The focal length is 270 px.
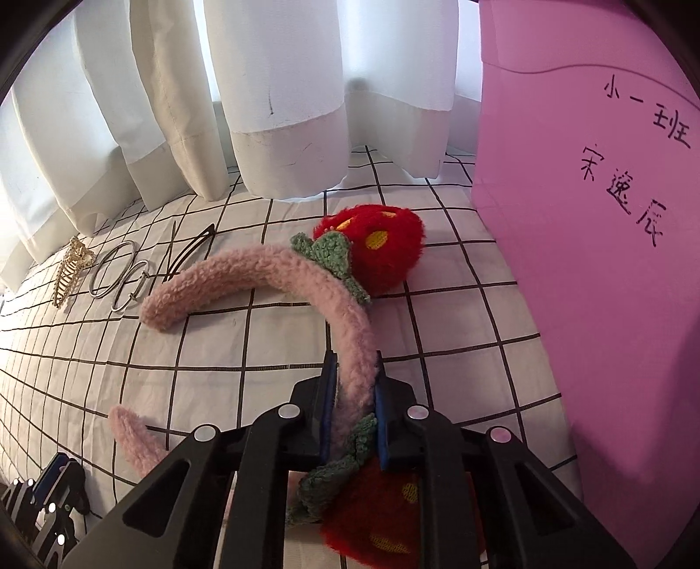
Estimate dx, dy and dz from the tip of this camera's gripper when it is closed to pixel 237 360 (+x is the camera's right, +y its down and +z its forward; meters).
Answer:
(-0.063, -0.003, 0.004)

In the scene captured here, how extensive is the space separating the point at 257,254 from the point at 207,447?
0.341 ft

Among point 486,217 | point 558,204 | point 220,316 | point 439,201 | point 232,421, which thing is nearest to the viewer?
point 558,204

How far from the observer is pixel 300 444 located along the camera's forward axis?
69 mm

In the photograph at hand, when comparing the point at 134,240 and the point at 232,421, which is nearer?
the point at 232,421

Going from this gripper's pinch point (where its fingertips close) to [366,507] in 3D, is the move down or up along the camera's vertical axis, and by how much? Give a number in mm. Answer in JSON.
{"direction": "down", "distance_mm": 32}

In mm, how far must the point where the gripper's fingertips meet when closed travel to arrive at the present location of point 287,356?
35

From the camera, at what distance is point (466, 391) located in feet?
0.387

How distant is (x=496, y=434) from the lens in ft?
0.216

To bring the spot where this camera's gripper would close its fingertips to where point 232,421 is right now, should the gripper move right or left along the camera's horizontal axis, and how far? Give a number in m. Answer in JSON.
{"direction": "left", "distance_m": 0.060}

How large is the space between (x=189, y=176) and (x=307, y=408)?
0.248 m

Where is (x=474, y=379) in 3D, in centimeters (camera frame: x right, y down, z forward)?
(6.1, 4.1, 12.1)

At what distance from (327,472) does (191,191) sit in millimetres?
298

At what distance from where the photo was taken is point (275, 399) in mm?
121

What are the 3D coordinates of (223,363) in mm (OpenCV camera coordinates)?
(-70, 36, 133)

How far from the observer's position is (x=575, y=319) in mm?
90

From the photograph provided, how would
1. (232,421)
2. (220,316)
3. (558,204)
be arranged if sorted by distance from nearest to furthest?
1. (558,204)
2. (232,421)
3. (220,316)

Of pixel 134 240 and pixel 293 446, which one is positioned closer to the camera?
pixel 293 446

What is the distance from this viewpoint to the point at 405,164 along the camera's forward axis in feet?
0.717

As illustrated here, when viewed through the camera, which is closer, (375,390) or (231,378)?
(375,390)

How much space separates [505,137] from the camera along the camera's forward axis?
4.60 inches

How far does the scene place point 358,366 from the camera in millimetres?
103

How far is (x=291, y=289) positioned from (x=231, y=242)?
0.084 meters

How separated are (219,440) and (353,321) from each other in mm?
72

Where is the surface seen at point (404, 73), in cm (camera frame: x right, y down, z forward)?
(4.3, -18.1, 15.7)

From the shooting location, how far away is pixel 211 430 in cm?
6.7

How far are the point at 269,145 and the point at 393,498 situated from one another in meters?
0.212
